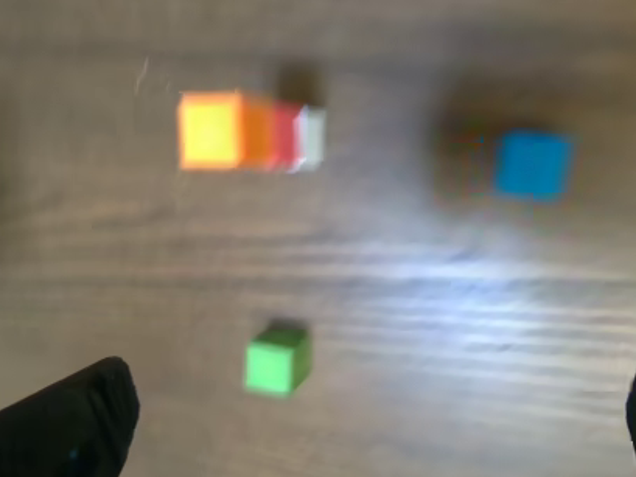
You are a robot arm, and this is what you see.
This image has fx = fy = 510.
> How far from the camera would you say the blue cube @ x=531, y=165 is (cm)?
20.1cm
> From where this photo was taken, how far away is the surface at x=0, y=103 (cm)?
34.1cm
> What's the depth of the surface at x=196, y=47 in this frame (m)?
0.282m
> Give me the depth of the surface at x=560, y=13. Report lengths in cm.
21.0cm
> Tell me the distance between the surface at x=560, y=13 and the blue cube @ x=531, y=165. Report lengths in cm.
7.2cm
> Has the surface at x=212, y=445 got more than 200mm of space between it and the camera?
yes
